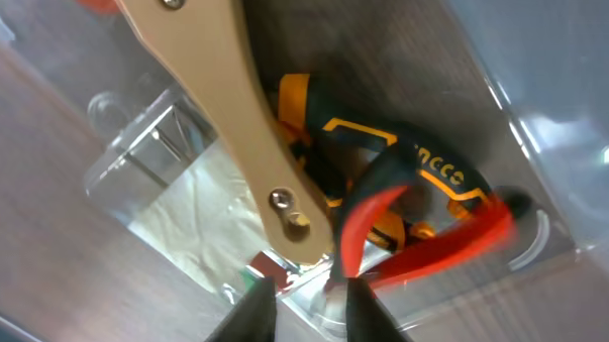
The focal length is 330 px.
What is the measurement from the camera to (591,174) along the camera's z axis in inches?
5.83

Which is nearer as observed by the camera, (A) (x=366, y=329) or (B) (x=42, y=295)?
(A) (x=366, y=329)

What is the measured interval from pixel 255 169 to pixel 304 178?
0.68 inches

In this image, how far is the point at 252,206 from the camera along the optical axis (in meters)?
0.134

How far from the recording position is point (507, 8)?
0.121 metres

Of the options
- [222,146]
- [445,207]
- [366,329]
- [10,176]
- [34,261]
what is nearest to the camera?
[366,329]

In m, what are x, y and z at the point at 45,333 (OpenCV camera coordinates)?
(-0.209, 0.131, 0.263)

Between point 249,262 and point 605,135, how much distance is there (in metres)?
0.166

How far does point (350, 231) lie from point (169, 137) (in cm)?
8.1

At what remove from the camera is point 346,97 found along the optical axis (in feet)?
0.470

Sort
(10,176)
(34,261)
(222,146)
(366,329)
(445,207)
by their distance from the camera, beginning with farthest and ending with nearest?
(34,261) → (10,176) → (445,207) → (222,146) → (366,329)

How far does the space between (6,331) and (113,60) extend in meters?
0.267

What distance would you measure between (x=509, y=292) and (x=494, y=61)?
0.136 m

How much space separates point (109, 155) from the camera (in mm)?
137

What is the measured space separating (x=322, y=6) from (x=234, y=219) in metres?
0.093

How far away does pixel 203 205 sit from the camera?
0.136 metres

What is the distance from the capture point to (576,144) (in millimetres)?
142

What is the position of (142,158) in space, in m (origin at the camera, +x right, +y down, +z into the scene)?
(-0.066, -0.005, 0.134)

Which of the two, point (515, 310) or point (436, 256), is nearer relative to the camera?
point (436, 256)

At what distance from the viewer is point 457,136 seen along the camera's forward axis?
147 mm

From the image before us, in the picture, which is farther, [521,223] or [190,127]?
[521,223]

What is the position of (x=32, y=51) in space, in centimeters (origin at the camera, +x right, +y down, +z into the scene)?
(-12.4, -5.4, 14.9)

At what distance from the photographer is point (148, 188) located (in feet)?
0.447
